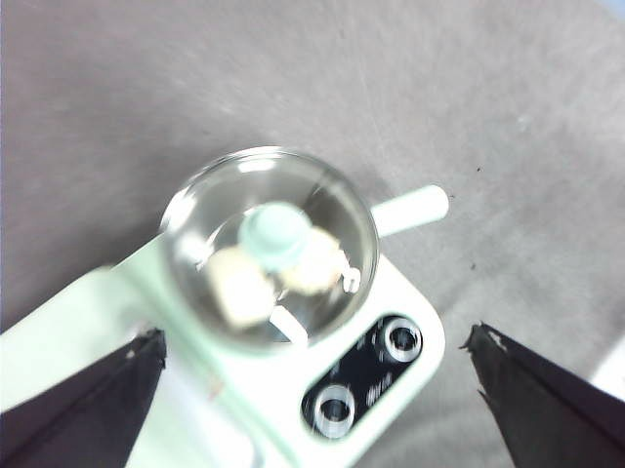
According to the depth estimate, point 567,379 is 3.5 inches from the camera.
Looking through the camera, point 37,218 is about 17.5 inches away.
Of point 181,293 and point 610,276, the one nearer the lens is point 181,293.
